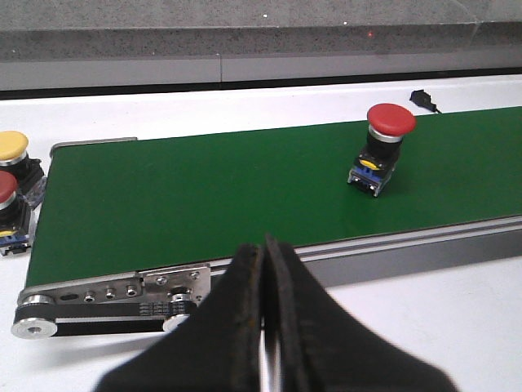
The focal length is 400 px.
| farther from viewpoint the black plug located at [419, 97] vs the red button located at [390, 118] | The black plug. |
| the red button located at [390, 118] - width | 3.7 centimeters. |
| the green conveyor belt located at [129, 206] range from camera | 33.8 centimeters. |
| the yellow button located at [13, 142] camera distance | 37.6 centimeters. |
